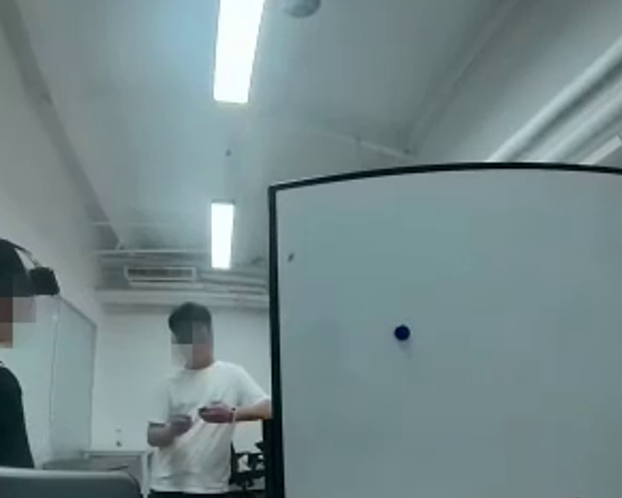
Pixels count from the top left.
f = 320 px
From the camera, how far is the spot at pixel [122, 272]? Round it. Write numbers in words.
Thirteen feet
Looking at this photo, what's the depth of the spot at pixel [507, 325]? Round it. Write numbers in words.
Two feet
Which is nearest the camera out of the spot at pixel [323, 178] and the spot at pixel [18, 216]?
The spot at pixel [323, 178]
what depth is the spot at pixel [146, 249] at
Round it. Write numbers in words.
Thirteen feet
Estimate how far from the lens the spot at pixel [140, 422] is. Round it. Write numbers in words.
Eleven feet
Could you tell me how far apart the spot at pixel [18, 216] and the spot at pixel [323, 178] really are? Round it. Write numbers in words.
Nine feet
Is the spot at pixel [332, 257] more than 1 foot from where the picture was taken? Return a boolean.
True
